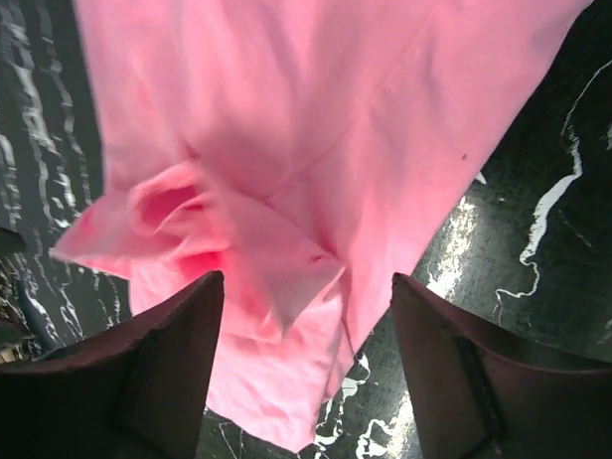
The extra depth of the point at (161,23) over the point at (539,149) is 3.7 centimeters.
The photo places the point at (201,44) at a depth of 19.4 centimeters.
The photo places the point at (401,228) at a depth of 20.6 centimeters.
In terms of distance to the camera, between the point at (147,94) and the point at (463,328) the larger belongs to the point at (147,94).
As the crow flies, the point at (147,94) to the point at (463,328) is 21.7 centimeters.
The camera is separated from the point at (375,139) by 19.4 centimeters.
